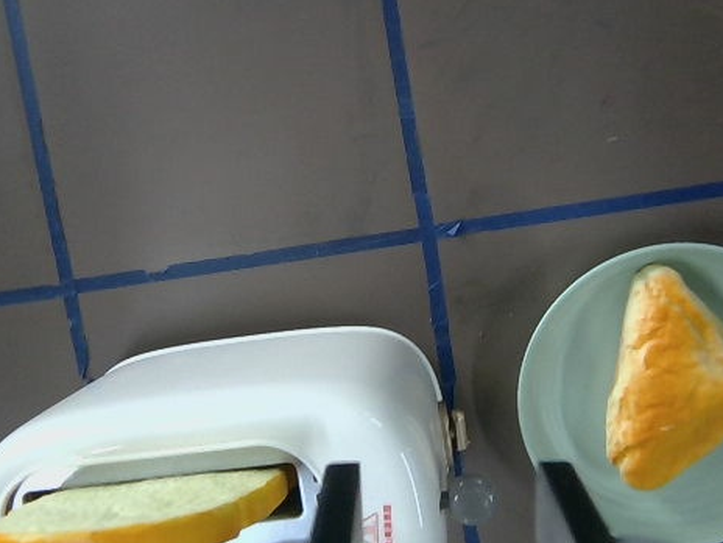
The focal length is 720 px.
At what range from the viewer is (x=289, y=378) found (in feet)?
1.215

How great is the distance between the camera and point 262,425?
0.335 meters

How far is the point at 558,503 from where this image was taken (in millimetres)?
137

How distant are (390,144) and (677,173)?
7.29 inches

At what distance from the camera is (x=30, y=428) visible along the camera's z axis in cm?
35.8

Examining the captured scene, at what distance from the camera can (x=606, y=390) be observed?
0.472m

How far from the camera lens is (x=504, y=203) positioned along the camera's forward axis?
46.4 cm

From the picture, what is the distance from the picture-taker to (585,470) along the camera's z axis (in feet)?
1.570

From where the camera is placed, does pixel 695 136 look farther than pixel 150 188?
No

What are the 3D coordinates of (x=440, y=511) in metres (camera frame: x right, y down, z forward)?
(0.037, 0.113, 0.345)

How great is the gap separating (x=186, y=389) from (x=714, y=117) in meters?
0.356

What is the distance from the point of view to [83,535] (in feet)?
0.871

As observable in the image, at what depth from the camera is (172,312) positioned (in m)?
0.498

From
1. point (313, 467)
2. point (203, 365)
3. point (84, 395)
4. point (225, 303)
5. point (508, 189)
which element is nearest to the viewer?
point (313, 467)

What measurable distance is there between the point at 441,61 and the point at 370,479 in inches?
10.35

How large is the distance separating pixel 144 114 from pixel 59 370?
187 millimetres

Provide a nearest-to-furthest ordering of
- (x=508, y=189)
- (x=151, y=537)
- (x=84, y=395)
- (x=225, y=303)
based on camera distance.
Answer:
(x=151, y=537), (x=84, y=395), (x=508, y=189), (x=225, y=303)

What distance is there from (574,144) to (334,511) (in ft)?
1.212

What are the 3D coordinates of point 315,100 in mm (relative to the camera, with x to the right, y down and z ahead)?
(-30, -111, 465)

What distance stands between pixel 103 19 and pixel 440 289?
0.281m

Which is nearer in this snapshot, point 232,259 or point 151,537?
point 151,537

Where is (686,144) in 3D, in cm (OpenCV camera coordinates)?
(20.7, -8.1, 44.6)

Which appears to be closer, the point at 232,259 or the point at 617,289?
the point at 617,289
